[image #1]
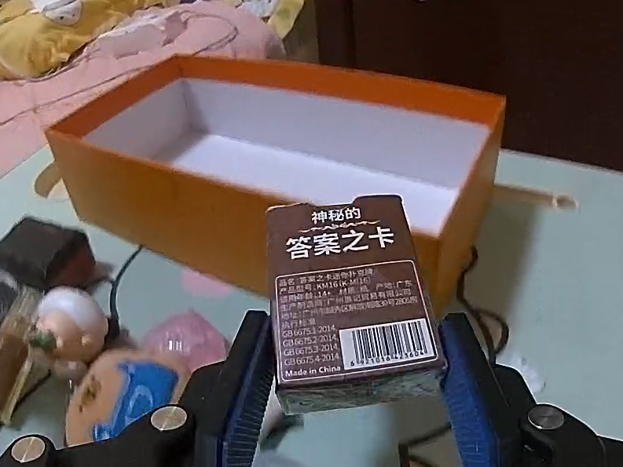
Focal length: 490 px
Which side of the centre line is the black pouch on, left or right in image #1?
left

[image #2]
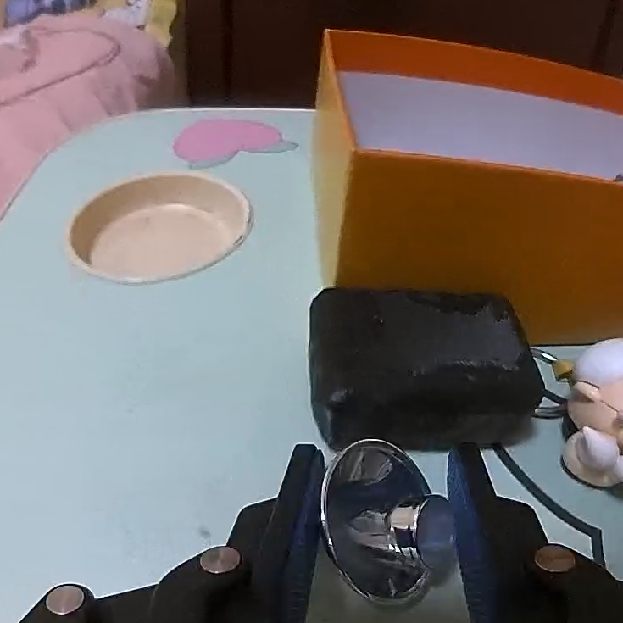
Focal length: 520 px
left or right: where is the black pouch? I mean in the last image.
right

